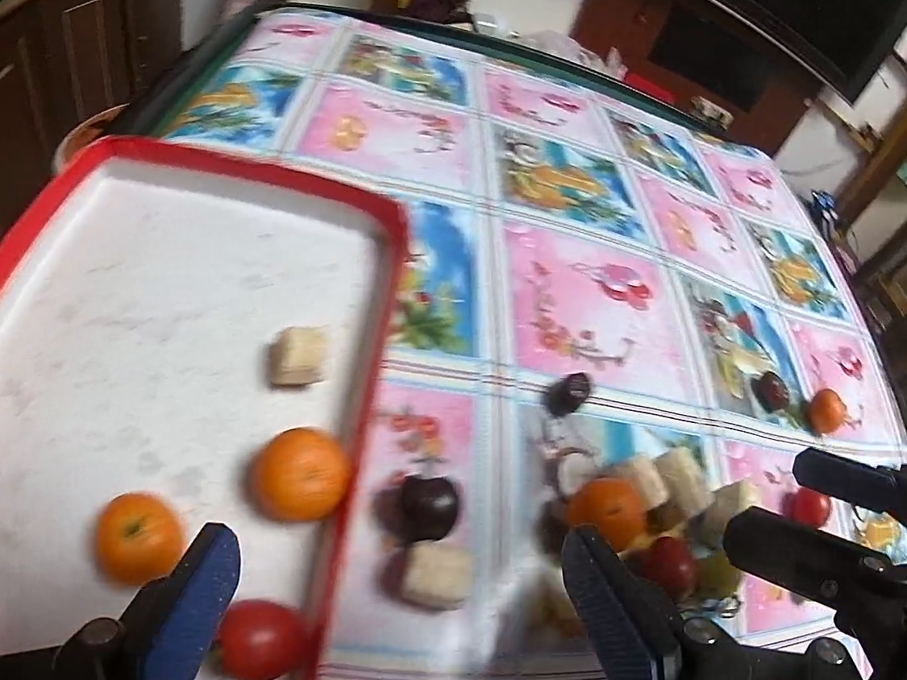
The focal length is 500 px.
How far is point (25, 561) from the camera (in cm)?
14.8
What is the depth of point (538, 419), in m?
0.242
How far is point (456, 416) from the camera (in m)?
0.233
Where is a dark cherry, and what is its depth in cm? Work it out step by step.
Location: (430, 499)
Edge pixels: (400, 509), (459, 505)
Span in the image = sqrt((459 - 400)^2 + (509 - 505)^2) = 59 px
True span: about 2.3 cm
Depth = focal length * true span / span in the image = 500 * 2.3 / 59 = 19.5 cm
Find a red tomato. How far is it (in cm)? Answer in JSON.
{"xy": [265, 641], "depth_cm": 14.4}
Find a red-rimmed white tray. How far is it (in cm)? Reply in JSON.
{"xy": [99, 362], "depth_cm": 19.8}
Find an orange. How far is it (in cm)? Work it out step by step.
Location: (301, 474)
Edge pixels: (251, 474), (350, 474)
Span in the image = 350 - 251 = 99 px
True span: about 3.6 cm
Depth = focal length * true span / span in the image = 500 * 3.6 / 99 = 18.2 cm
